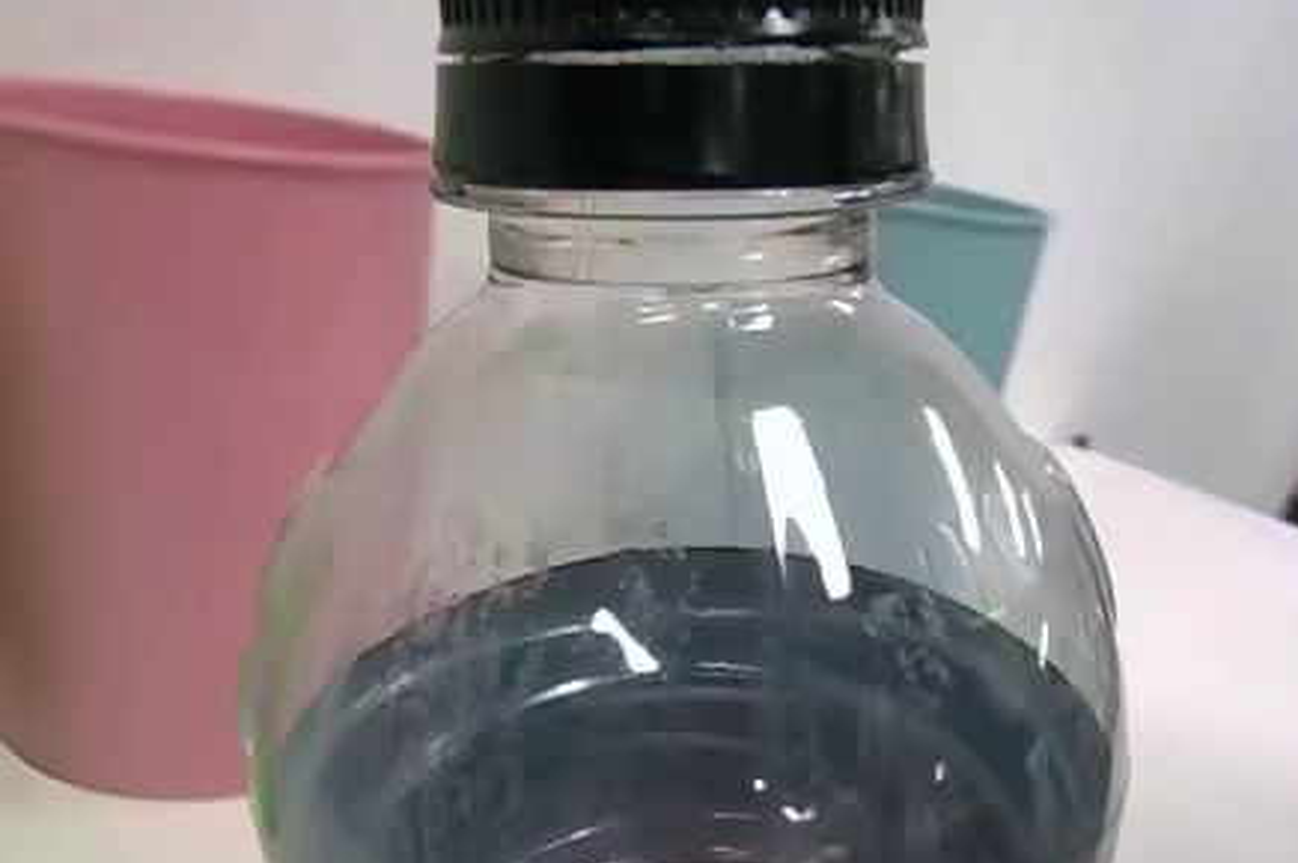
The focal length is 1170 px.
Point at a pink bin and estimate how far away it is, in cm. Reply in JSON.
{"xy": [165, 441], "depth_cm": 36.0}
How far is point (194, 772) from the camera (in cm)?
41.2
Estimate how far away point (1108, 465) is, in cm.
100.6
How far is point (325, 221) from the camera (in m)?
0.352
